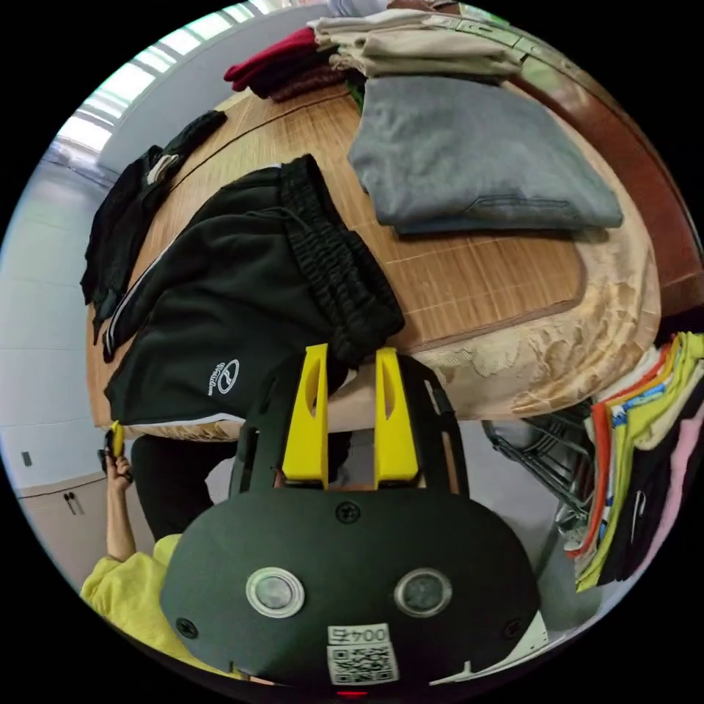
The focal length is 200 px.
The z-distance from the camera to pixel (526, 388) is 19.8 centimetres.
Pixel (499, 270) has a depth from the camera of 17.7 centimetres.
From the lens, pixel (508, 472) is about 56.1 centimetres away.
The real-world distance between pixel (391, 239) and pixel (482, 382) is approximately 18.5 centimetres.
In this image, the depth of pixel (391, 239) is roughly 20.7 centimetres.
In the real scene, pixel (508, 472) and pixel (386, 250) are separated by 86.5 centimetres, point to point.
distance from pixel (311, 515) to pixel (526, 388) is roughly 27.7 centimetres
